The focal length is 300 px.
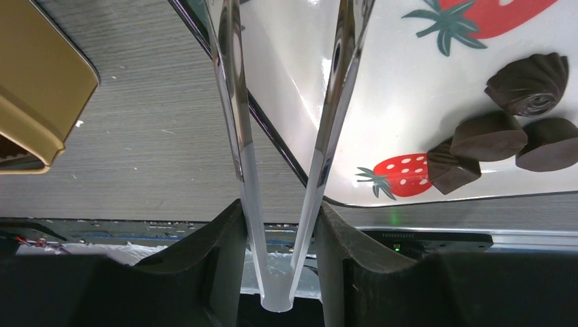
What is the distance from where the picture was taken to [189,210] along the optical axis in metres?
0.34

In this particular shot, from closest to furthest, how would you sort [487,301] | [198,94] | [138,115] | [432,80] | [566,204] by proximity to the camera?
[487,301] → [432,80] → [198,94] → [138,115] → [566,204]

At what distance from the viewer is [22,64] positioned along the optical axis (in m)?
0.12

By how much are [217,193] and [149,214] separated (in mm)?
128

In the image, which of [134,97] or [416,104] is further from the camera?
[134,97]

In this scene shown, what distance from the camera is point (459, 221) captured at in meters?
0.29

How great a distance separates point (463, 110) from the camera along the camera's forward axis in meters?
0.16

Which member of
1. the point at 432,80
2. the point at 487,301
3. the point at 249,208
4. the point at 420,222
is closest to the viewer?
the point at 487,301

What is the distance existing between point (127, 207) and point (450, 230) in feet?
1.22

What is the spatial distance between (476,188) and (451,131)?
6.3 cm

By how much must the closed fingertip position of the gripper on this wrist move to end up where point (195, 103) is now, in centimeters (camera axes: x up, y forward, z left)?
(5.7, 2.9, 5.2)

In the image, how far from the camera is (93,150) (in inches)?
9.35

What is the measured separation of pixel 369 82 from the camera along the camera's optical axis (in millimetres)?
147

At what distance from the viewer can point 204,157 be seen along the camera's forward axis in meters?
0.23

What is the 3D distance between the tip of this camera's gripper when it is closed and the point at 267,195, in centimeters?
13.6

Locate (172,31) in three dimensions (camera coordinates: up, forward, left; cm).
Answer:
(6.3, 13.6, 5.2)

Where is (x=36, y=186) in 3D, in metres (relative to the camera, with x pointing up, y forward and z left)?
(-0.021, 0.316, 0.270)

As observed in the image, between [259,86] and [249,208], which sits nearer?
[249,208]

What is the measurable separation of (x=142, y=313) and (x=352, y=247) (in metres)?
0.06

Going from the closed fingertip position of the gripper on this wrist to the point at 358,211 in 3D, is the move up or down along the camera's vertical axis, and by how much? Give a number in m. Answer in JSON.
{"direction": "down", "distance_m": 0.026}

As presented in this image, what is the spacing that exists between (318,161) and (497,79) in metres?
0.10

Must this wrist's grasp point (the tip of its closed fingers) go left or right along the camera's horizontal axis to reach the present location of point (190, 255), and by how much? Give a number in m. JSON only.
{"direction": "left", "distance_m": 0.021}

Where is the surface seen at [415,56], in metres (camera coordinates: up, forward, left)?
(0.050, 0.132, -0.059)

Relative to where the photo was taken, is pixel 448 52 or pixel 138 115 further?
pixel 138 115

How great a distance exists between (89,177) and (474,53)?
1.047ft

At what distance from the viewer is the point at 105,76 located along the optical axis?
0.542 feet

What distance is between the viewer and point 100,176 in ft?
0.92
